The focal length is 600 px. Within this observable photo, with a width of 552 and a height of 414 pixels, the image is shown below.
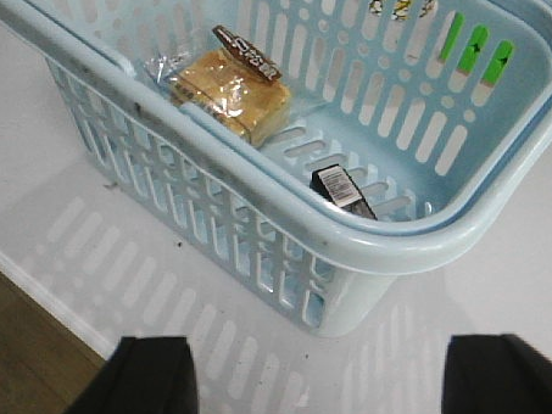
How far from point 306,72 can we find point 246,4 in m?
0.077

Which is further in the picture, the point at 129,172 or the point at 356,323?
the point at 129,172

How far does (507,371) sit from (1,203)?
0.434m

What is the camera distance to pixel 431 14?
1.341ft

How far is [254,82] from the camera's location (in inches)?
18.87

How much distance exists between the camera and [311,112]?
52.5 centimetres

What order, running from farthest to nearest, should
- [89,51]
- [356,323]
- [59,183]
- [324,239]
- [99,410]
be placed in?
1. [59,183]
2. [356,323]
3. [89,51]
4. [324,239]
5. [99,410]

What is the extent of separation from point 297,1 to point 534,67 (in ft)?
0.621

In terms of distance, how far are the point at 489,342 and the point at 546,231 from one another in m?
0.423

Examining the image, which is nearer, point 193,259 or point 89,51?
point 89,51

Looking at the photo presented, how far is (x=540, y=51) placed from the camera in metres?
0.356

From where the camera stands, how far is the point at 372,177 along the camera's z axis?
49.5 centimetres

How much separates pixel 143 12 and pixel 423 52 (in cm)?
20.8

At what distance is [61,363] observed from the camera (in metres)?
1.182

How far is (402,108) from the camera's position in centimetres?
45.7

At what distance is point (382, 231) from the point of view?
0.249m

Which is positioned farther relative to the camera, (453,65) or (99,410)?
(453,65)

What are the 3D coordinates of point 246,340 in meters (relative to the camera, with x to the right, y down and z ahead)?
(-0.020, 0.092, 0.413)

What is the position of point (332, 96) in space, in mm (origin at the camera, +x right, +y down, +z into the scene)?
(47, -92, 503)

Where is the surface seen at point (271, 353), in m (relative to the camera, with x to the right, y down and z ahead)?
(-0.003, 0.100, 0.409)

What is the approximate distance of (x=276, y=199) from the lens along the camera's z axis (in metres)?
0.258

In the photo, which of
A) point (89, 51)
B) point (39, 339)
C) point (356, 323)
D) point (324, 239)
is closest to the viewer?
point (324, 239)

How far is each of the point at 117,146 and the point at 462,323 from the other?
27.2 centimetres
